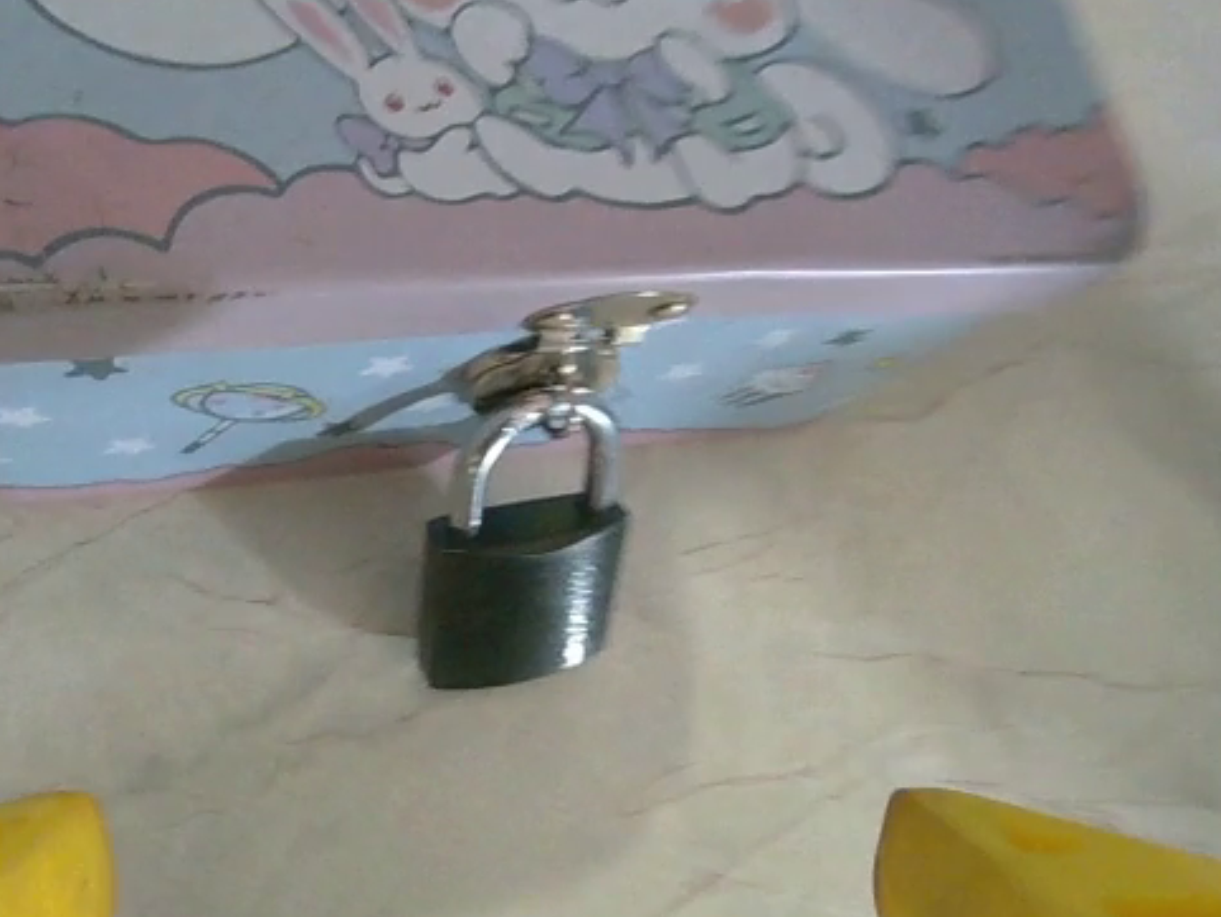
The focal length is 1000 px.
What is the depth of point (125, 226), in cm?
9.6
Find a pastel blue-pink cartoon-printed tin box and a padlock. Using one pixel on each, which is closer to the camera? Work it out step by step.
Pastel blue-pink cartoon-printed tin box: at (170, 163), depth ~ 9.9 cm
Padlock: at (518, 576), depth ~ 14.4 cm
Compare the depths: 9.9 < 14.4
Closer to the camera: pastel blue-pink cartoon-printed tin box
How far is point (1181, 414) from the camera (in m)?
0.24
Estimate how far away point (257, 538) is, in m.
0.17
